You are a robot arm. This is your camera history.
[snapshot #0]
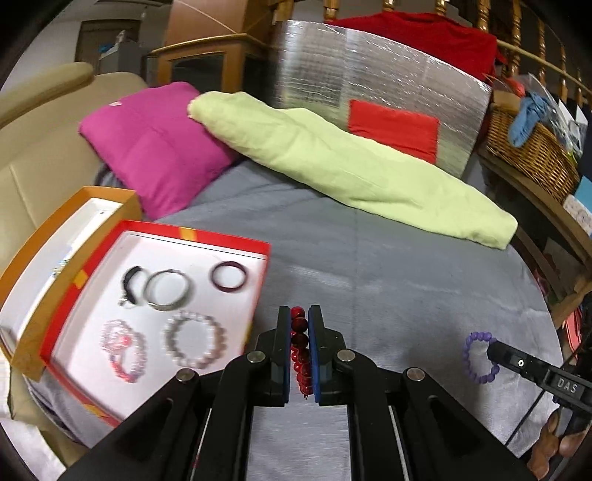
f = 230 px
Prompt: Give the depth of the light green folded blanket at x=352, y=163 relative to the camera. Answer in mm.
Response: 429 millimetres

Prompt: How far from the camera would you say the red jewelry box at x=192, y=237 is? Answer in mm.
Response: 300 millimetres

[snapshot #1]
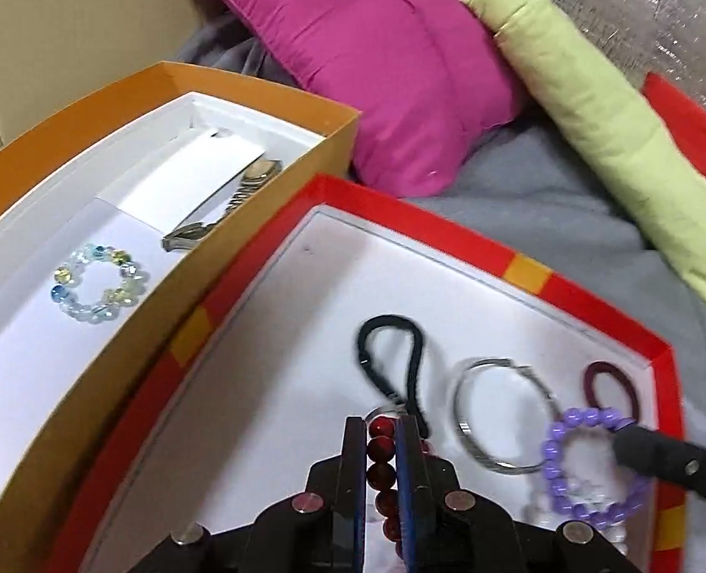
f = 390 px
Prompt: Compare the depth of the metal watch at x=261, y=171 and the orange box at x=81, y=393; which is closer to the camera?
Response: the orange box

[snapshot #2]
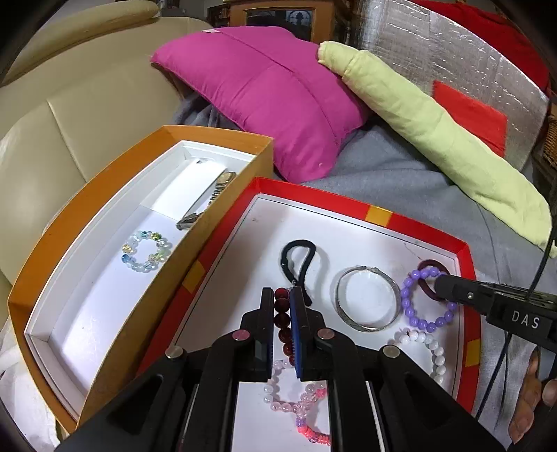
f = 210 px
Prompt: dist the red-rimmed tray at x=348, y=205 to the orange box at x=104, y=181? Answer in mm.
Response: 306 millimetres

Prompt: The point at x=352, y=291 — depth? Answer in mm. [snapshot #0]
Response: 299 millimetres

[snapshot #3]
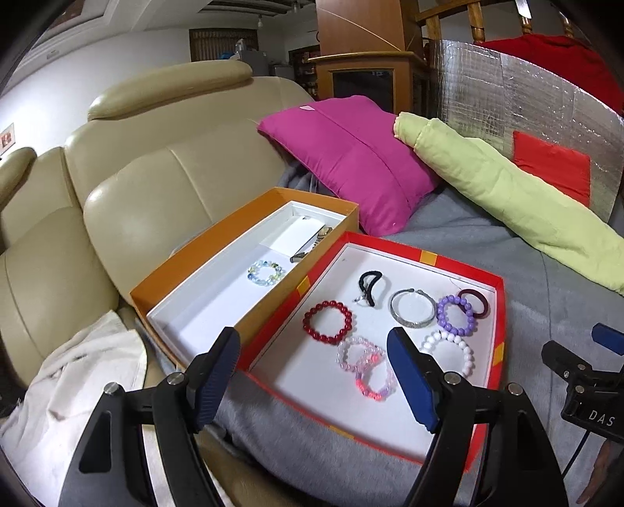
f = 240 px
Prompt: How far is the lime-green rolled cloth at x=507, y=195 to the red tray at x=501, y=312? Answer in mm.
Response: 288 millimetres

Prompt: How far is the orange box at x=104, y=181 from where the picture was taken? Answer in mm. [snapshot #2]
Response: 207 millimetres

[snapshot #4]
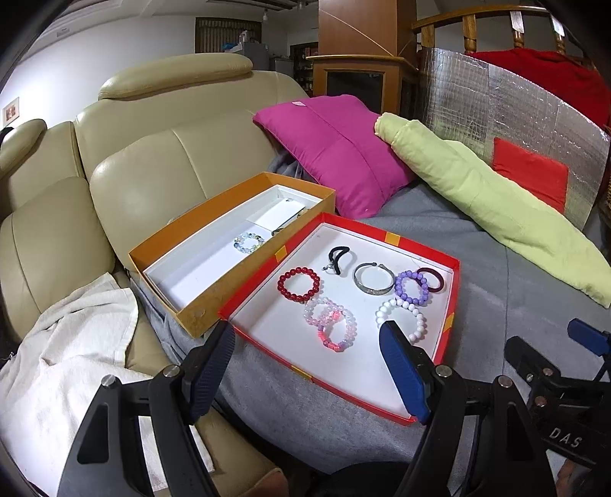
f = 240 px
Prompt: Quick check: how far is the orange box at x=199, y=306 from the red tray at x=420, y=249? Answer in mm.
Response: 341 millimetres

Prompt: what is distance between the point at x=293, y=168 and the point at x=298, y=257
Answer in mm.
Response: 305 millimetres

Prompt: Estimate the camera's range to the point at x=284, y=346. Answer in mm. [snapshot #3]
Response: 277 millimetres

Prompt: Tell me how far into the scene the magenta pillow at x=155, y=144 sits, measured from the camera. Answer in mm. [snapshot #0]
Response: 350 millimetres

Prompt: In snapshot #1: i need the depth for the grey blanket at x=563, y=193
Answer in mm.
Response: 362 millimetres

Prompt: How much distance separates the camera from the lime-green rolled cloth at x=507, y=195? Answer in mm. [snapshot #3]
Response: 354 millimetres

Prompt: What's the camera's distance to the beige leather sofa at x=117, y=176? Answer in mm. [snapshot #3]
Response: 343 millimetres

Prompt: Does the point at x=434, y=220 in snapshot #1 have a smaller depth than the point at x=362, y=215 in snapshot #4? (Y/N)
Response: Y

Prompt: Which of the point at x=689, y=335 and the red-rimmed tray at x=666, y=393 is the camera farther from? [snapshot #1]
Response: the point at x=689, y=335

